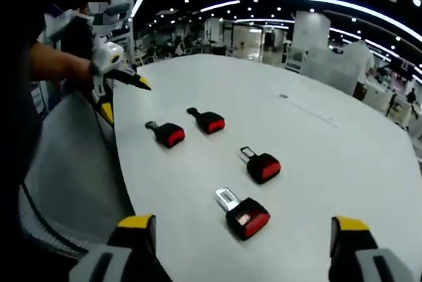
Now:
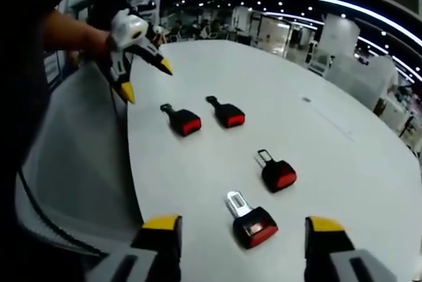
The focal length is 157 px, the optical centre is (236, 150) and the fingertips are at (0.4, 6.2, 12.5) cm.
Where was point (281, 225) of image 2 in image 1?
[274, 214]
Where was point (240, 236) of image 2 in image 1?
[235, 228]
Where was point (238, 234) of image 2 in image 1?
[232, 226]
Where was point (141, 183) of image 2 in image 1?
[136, 194]
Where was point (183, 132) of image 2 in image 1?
[168, 144]
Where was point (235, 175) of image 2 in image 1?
[221, 174]
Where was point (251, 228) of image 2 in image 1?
[241, 219]
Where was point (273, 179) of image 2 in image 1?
[258, 171]
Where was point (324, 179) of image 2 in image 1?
[310, 165]
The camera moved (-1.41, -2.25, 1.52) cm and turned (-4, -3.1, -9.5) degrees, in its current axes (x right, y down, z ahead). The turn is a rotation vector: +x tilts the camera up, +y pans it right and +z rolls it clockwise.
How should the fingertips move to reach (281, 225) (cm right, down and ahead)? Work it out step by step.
In image 1: (274, 214)
Lens distortion: too large to triangulate
Estimated depth ≈ 21.1 cm
Right of the camera ≈ 6.9 cm
Down from the camera ≈ 11.4 cm
From the fingertips = (right, down, depth) - fingertips = (6.9, 11.4, 21.1) - (0.4, 6.2, 12.5) = (6.5, 5.2, 8.6) cm
If I closed now, would that point be between the fingertips? no
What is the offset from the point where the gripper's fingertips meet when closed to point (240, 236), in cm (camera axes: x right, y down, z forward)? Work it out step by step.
In image 1: (235, 228)
Lens distortion: too large to triangulate
Estimated depth ≈ 18.1 cm
Right of the camera ≈ 0.6 cm
Down from the camera ≈ 11.0 cm
From the fingertips = (right, down, depth) - fingertips = (0.6, 11.0, 18.1) - (0.4, 6.2, 12.5) = (0.2, 4.8, 5.6) cm
If I closed now, would that point be between the fingertips? no
